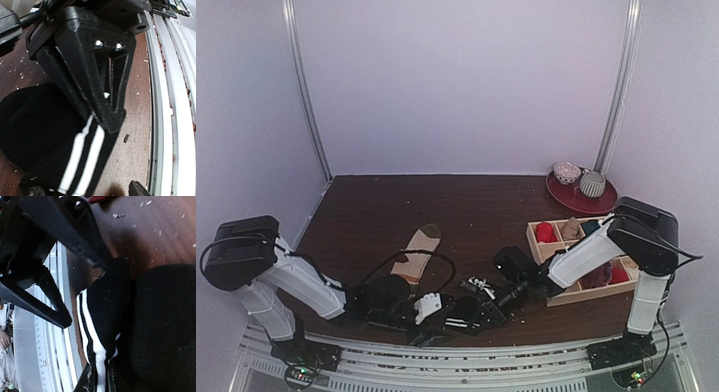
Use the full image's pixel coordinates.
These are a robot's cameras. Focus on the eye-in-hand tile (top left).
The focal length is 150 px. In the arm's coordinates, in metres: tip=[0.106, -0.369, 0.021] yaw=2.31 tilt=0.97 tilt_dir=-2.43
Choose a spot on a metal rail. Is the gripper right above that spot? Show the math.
Metal rail: pixel (162, 135)
Spot straight below the gripper: (86, 189)
Offset right in the image: about 0.072 m
Offset up in the image: about 0.045 m
Image right, in the arm's axes = (cos(yaw), sin(yaw)) = (cos(2.31), sin(2.31)) = (-0.674, 0.739)
Image up, in the arm's axes = (-sin(yaw), cos(yaw)) = (-0.739, -0.674)
Move = offset right * image right + offset up * image up = 0.072 * (-0.674, 0.739) + 0.045 * (-0.739, -0.674) = (-0.082, 0.023) m
Goal = tip + move = (0.106, -0.369) + (-0.082, 0.023) = (0.024, -0.346) m
Distance to move = sqrt((-0.082)^2 + 0.023^2) = 0.085 m
Lined up (within 0.02 m)? 0.085 >= 0.02, so no
